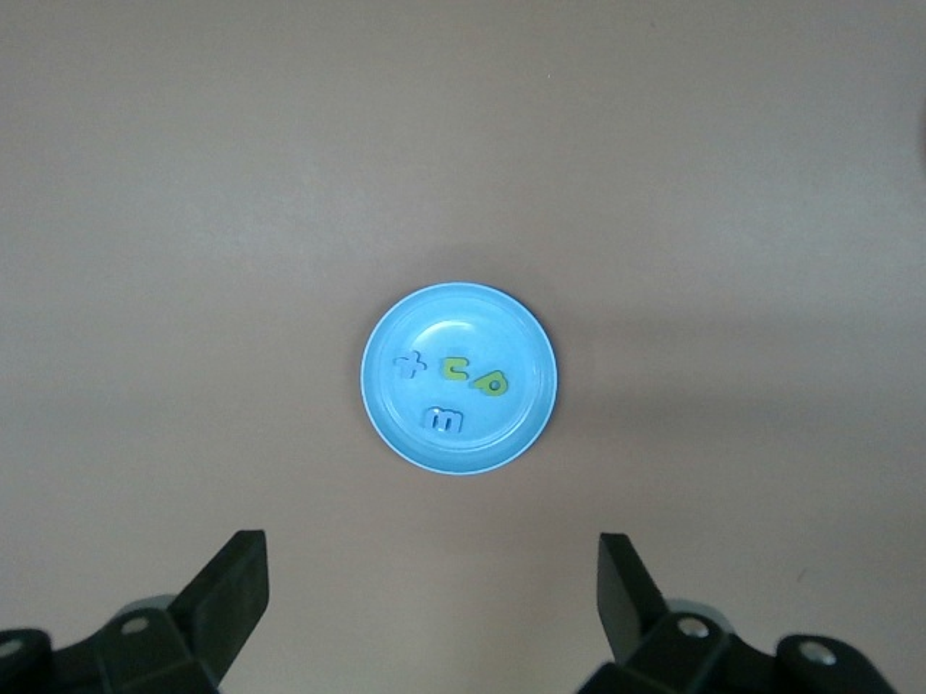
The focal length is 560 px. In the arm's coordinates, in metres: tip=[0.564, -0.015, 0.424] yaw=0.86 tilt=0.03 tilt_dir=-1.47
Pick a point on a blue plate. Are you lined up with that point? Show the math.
Blue plate: at (457, 369)
Going straight down, the gripper lands at: (468, 366)
Error right in the picture ~ -0.011 m
Error up in the picture ~ -0.003 m
Picture right, in the arm's axes = (cos(yaw), sin(yaw)) = (cos(0.86), sin(0.86)) = (0.652, 0.758)
Picture up, in the arm's axes = (-sin(yaw), cos(yaw)) = (-0.758, 0.652)
Move = error right * picture right + error up * picture up = -0.011 * (0.652, 0.758) + (-0.003) * (-0.758, 0.652) = (-0.005, -0.010) m
Target = tip + move = (0.564, -0.015) + (-0.005, -0.010) = (0.559, -0.025) m
Length of the move = sqrt((-0.005)**2 + (-0.010)**2) = 0.011 m
Lined up (within 0.02 m)? 0.011 < 0.02, so yes
